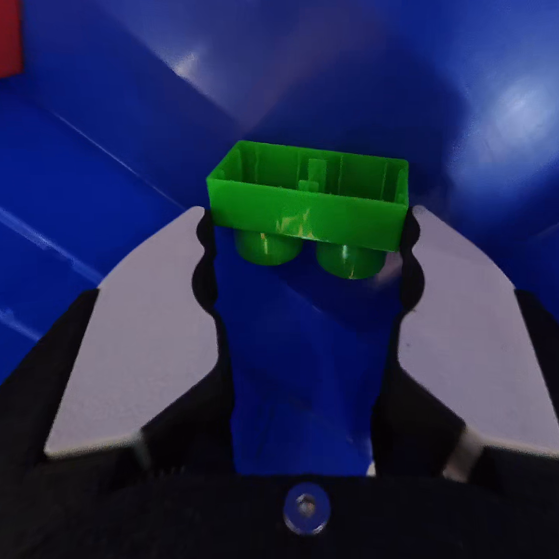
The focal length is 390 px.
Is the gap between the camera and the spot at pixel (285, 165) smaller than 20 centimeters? yes
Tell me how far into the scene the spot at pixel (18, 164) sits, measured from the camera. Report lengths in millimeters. approximately 148 millimeters
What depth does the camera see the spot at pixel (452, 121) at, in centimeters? approximately 12.0 centimeters
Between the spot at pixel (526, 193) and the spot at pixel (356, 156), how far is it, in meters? approximately 0.062 meters
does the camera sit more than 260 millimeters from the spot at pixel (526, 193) no
